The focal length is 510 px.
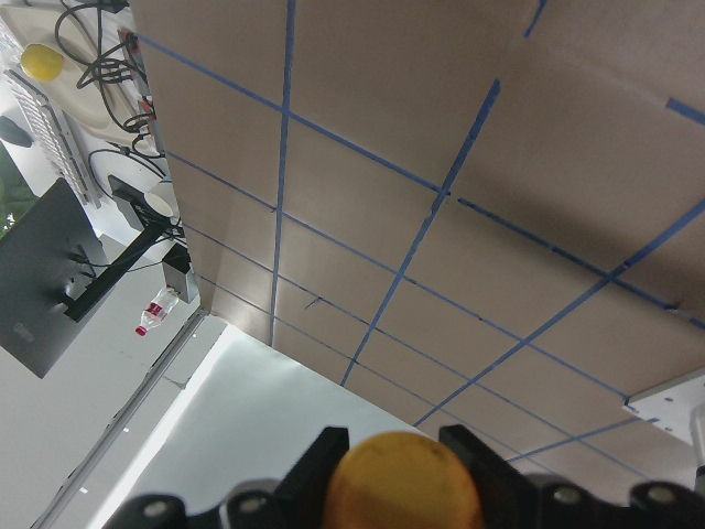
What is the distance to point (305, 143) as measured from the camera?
0.737m

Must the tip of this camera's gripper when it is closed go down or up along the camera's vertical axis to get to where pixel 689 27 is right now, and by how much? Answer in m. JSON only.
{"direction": "up", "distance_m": 0.247}

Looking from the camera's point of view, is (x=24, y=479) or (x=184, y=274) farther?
(x=24, y=479)

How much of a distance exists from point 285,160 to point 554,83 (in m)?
0.421

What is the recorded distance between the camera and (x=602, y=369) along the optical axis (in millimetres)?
829

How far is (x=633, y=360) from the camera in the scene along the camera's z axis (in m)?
0.772

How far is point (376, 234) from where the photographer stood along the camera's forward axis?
83.1 centimetres

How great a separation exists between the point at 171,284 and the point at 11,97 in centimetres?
61.8

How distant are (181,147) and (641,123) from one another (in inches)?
28.14

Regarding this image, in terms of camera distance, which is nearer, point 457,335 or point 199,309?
point 457,335

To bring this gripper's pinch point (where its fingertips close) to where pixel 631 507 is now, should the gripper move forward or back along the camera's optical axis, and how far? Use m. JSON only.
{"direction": "back", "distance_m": 0.058}

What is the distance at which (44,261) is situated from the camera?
1.116m

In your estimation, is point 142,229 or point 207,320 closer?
point 142,229

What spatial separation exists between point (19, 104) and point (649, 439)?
148.3 centimetres

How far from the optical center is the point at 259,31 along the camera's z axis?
0.615 m

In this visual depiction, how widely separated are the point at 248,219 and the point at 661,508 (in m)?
0.938

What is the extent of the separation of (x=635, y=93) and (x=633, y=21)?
6.8cm

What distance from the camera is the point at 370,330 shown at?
1124 mm

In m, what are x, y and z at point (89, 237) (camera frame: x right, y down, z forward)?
(-0.640, -0.066, 1.237)

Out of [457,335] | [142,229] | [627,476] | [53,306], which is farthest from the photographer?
[142,229]

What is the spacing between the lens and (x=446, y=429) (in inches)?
5.92

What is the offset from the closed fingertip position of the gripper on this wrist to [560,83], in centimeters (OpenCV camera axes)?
(18.6, -23.2, 33.2)

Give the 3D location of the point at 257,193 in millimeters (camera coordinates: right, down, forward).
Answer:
(-172, -126, 904)

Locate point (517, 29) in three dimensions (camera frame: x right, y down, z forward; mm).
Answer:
(149, -217, 471)

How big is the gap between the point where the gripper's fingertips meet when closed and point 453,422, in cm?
124.5

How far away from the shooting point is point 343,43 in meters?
0.573

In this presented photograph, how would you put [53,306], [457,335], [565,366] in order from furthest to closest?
[53,306], [457,335], [565,366]
